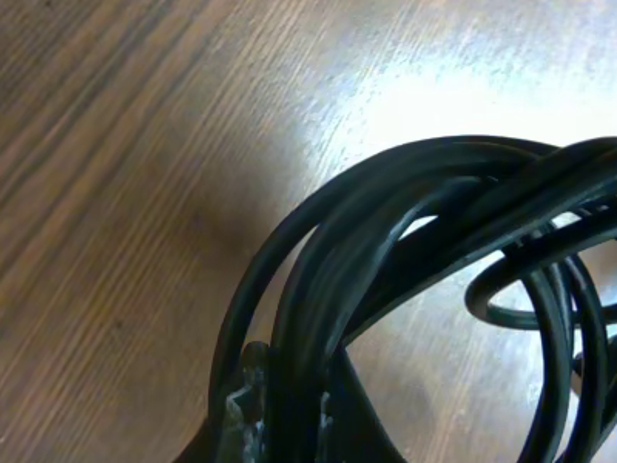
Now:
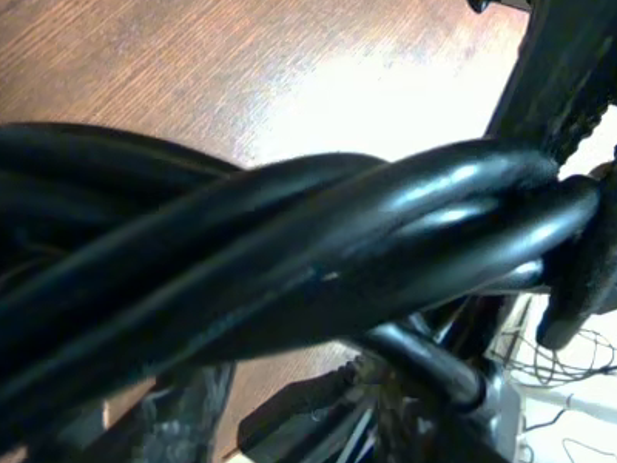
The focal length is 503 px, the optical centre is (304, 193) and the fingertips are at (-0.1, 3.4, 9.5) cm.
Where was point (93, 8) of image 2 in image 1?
[289, 38]
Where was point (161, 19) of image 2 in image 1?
[368, 32]
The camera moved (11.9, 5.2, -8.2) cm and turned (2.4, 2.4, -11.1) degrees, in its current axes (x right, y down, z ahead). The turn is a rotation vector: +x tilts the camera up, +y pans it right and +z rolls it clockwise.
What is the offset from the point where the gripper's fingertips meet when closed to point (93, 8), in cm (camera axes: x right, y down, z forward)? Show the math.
Match in image 1: (289, 38)
Lens distortion: small
Corrected for the turn = (289, 38) rotated by (-2.4, -2.4, 11.1) degrees = (296, 59)
Shift in x = 296 - 93 = 203 px
Pixels from centre = 296 - 304 = -8 px
Depth = (focal length * move right - pixels from centre * move ahead) / shift = (503 * 11.9 - (-8) * (-8.2)) / 203 = (5985.7 - 65.6) / 203 = 5920.1 / 203 = 29.2 cm
Right of the camera ≈ -12.4 cm
Down from the camera ≈ -10.9 cm
Offset = (right, down, depth) - fingertips = (-12.4, -10.9, 29.2) - (-0.1, 3.4, 9.5) = (-12.3, -14.3, 19.7) cm
If I closed now, would that point be between the fingertips? no
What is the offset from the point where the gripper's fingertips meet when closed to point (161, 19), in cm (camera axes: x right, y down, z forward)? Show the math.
Match in image 1: (368, 32)
Lens distortion: small
Corrected for the turn = (368, 32) rotated by (-2.4, -2.4, 11.1) degrees = (373, 69)
Shift in x = 373 - 161 = 212 px
Pixels from centre = 373 - 304 = 69 px
Depth = (focal length * move right - pixels from centre * move ahead) / shift = (503 * 11.9 - 69 * (-8.2)) / 212 = (5985.7 - (-565.8)) / 212 = 6551.5 / 212 = 30.9 cm
Right of the camera ≈ -8.9 cm
Down from the camera ≈ -10.8 cm
Offset = (right, down, depth) - fingertips = (-8.9, -10.8, 30.9) - (-0.1, 3.4, 9.5) = (-8.8, -14.2, 21.4) cm
If I closed now, would that point be between the fingertips? no
